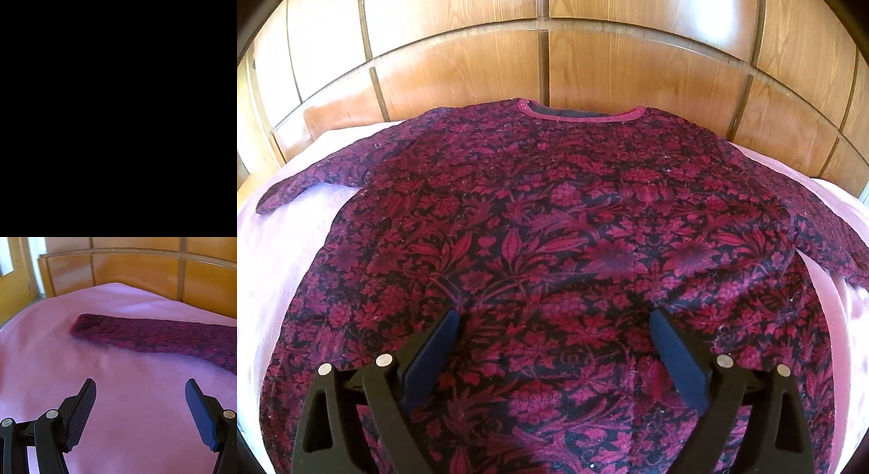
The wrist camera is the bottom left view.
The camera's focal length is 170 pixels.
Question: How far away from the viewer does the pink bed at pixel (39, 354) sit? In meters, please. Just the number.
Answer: 0.33

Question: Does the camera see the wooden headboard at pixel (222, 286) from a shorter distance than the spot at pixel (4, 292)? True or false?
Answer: True.

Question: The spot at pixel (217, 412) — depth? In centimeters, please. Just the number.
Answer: 7

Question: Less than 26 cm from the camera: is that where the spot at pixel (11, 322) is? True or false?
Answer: False.

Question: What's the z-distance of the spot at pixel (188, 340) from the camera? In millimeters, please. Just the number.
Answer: 288

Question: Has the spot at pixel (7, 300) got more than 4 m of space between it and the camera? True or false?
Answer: False.

